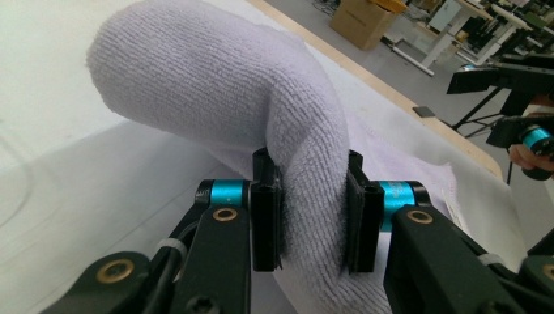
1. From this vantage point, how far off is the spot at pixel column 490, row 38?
From the viewpoint of this photo, the spot at pixel column 490, row 38 is 4392 millimeters away.
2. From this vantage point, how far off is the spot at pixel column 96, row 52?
From the viewpoint of this photo, the spot at pixel column 96, row 52 is 89 millimeters away.
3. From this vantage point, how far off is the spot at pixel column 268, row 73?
From the viewpoint of this photo, the spot at pixel column 268, row 73 is 88 millimeters away.
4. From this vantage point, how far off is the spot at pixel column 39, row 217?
From the viewpoint of this photo, the spot at pixel column 39, row 217 is 119 millimeters away.
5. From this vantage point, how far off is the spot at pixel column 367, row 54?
From the viewpoint of this photo, the spot at pixel column 367, row 54 is 2528 millimeters away.
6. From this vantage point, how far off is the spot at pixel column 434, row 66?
From the viewpoint of this photo, the spot at pixel column 434, row 66 is 3160 millimeters away.
